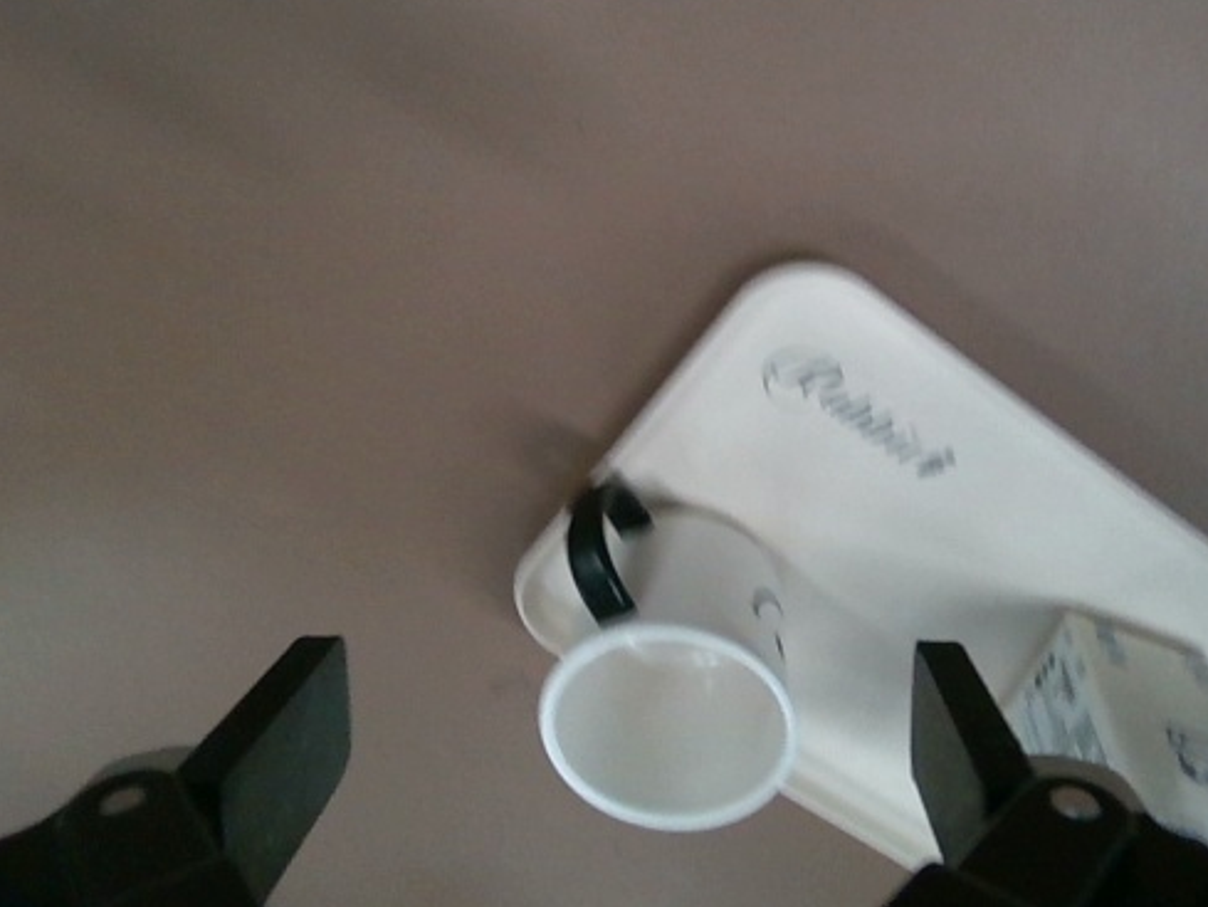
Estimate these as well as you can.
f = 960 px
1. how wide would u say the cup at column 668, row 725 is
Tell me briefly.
Close to 7 cm.
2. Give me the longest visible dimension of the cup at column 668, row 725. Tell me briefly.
Maybe 12 cm.
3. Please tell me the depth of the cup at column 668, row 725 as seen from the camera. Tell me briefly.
About 40 cm.
